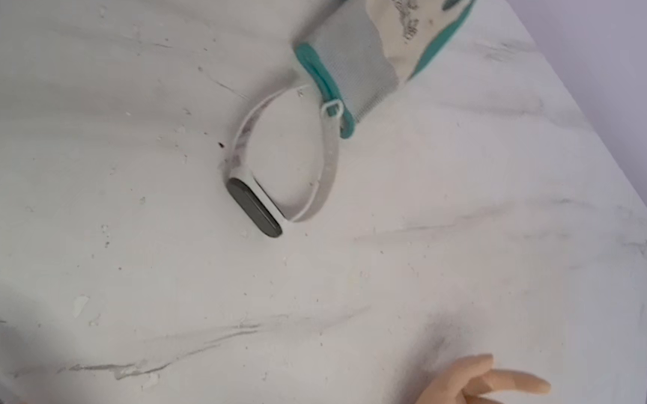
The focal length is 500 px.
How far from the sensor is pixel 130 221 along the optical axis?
0.841ft

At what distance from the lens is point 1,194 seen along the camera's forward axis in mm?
214

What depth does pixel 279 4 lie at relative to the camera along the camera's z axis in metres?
0.346

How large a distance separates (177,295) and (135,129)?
8.9 centimetres

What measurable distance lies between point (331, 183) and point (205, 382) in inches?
5.73

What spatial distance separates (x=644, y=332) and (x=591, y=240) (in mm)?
198

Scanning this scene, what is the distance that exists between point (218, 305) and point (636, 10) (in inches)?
19.83

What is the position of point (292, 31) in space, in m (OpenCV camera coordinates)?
(-0.024, -0.107, 0.352)

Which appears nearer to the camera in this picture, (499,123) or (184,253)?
(184,253)

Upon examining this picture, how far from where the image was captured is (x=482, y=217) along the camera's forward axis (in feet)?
1.632

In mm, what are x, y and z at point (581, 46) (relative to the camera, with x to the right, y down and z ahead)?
(268, -153, 607)

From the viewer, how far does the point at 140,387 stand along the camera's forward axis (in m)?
0.251

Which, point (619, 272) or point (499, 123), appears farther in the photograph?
point (619, 272)

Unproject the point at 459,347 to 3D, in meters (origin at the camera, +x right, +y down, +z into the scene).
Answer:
(0.114, 0.119, 0.455)

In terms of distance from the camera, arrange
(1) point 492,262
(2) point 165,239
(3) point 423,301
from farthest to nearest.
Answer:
(1) point 492,262
(3) point 423,301
(2) point 165,239

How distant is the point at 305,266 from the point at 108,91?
0.530 feet

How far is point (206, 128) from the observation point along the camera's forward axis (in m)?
0.295

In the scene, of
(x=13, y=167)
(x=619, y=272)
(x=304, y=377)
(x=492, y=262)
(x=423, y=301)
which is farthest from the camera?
(x=619, y=272)

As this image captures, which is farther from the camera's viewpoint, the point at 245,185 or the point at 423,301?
the point at 423,301

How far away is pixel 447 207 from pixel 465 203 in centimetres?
2.7

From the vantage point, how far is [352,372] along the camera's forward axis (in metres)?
0.361

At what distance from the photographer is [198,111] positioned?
0.293 meters

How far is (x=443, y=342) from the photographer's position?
0.440m
